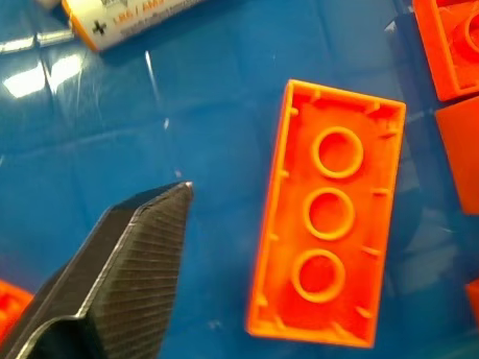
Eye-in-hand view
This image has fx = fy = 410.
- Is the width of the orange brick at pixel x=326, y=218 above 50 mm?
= No
